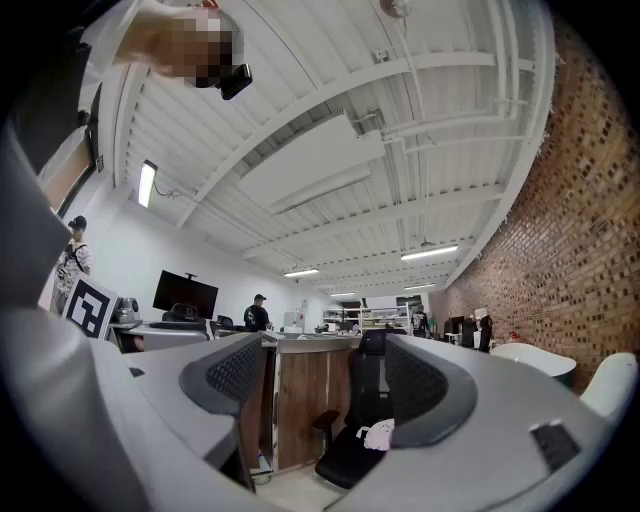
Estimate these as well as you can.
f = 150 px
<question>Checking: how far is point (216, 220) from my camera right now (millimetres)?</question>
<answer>Its depth is about 2685 mm.</answer>
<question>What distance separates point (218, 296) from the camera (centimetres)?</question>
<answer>Depth: 331.3 cm.</answer>
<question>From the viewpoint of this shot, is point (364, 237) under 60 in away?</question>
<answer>nope</answer>
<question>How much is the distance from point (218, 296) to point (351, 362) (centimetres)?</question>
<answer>approx 371.8 cm</answer>
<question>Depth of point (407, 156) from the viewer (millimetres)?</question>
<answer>I'd estimate 1433 mm.</answer>
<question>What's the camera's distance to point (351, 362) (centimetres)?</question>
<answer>Somewhere near 96.2 cm.</answer>
